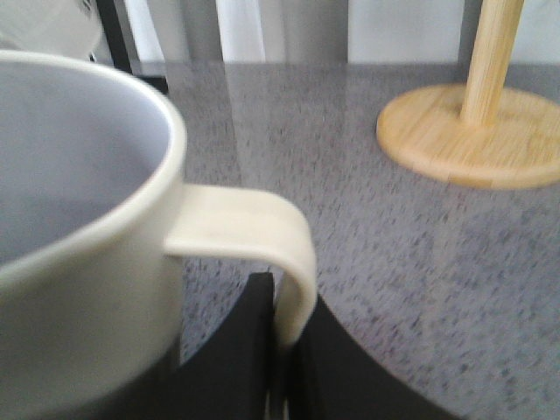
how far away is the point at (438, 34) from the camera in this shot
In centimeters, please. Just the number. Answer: 41.5
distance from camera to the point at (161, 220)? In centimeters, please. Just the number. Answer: 6.8
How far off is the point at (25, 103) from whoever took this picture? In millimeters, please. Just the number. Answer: 97
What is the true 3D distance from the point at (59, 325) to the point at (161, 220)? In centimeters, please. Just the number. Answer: 2.0
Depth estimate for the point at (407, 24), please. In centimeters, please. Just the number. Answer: 41.4
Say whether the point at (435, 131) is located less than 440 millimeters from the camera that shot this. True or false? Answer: true
